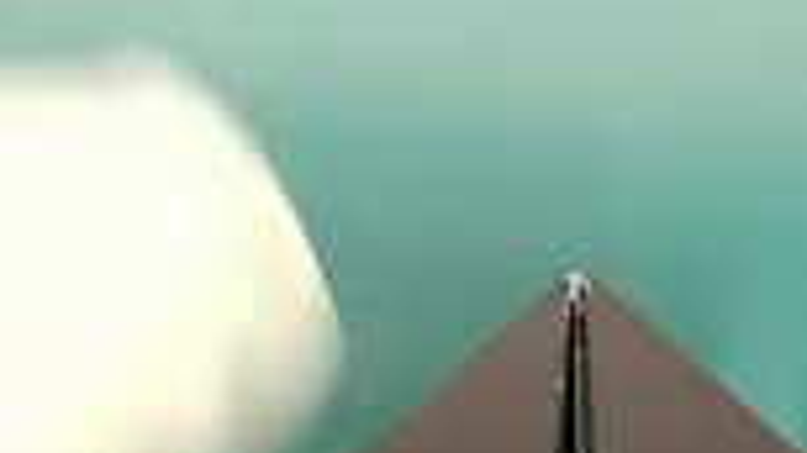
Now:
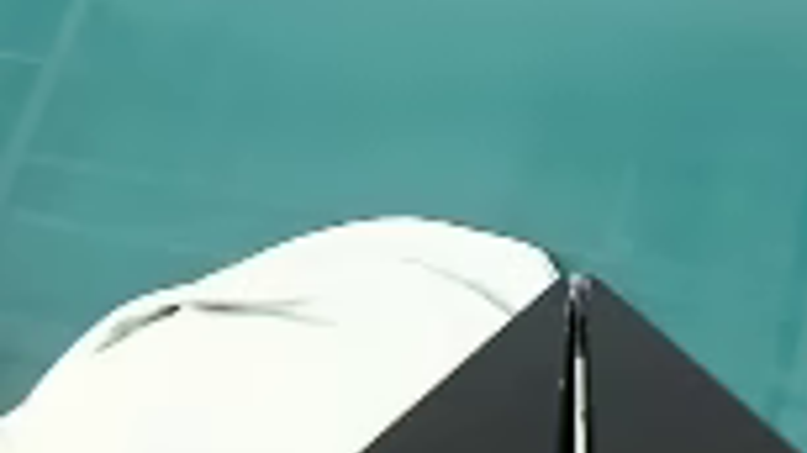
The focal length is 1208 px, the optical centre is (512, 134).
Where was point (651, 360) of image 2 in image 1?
on the gripper
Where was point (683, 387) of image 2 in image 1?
on the gripper
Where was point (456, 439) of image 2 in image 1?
on the gripper
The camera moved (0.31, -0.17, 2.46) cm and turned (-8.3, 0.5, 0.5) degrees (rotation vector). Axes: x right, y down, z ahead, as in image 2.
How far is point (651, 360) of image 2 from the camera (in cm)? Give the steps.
Same point in image 1: it moves with the camera, so can't triangulate
Depth ≈ 13.7 cm
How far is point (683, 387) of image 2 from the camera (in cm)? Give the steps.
Same point in image 1: it moves with the camera, so can't triangulate
Depth ≈ 12.9 cm
